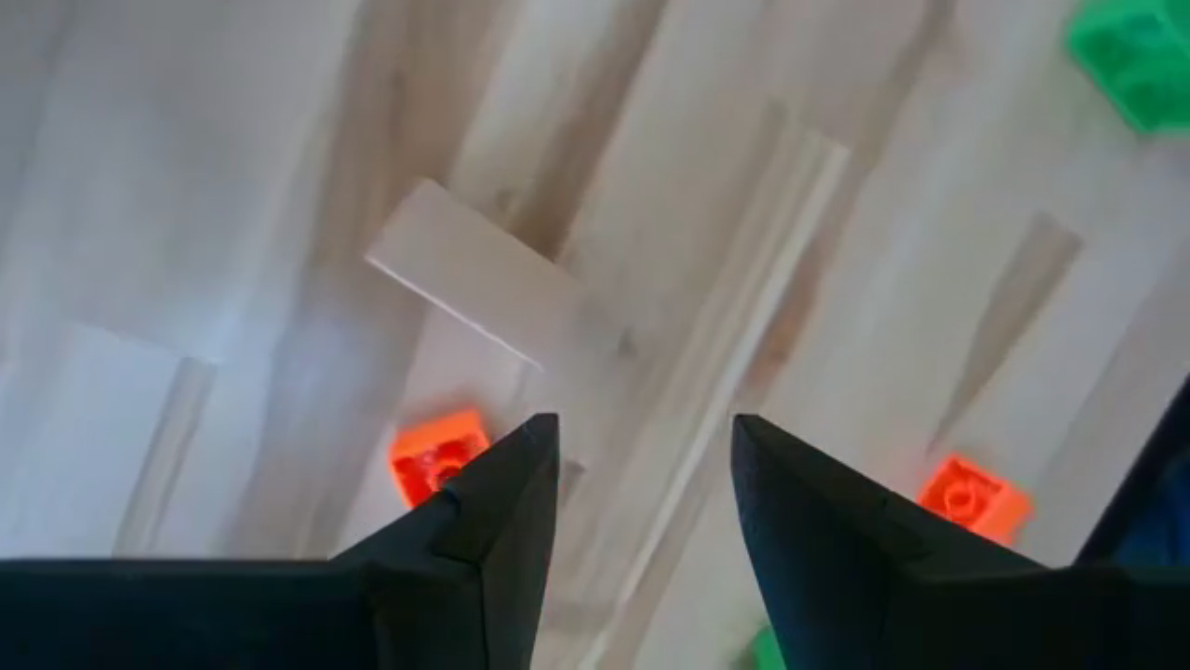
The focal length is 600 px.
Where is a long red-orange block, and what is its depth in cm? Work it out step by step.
Position in the image: (436, 447)
Edges: (394, 480), (479, 416)
Size in the image = sqrt((479 - 394)**2 + (480 - 416)**2) = 106 px
Physical size ~ 3.5 cm
Depth = focal length * physical size / size in the image = 600 * 3.5 / 106 = 19.8 cm
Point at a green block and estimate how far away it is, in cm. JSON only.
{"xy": [1125, 34], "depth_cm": 22.8}
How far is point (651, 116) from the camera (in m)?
0.210
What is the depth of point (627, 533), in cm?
24.8
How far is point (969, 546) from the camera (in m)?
0.063
